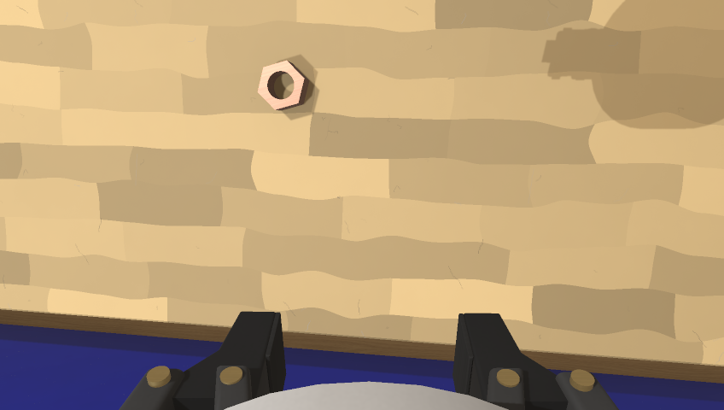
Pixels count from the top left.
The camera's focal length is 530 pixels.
Q1. how far is the nut away from the gripper tips
(in mm) A rough figure will do. Spell it out.
A1. two hundred ninety-eight millimetres

Q2. In 3D, how far are the fingertips from point x=125, y=55? (in mm) A rough figure will do. Spell it out.
A2. three hundred seventy-five millimetres

Q3. How far from the camera would you say point x=501, y=257 is? (in mm) A rough figure will do. Spell it out.
A3. four hundred two millimetres

Q4. Relative to my gripper, is point x=501, y=257 on the left or the right?
A4. right

Q5. What advance is still needed to bring the fingertips level with point x=309, y=43? (in mm) A rough figure will do. Spell it out.
A5. three hundred six millimetres

Q6. Relative to my gripper, is point x=309, y=43 on the left or the right?
A6. left

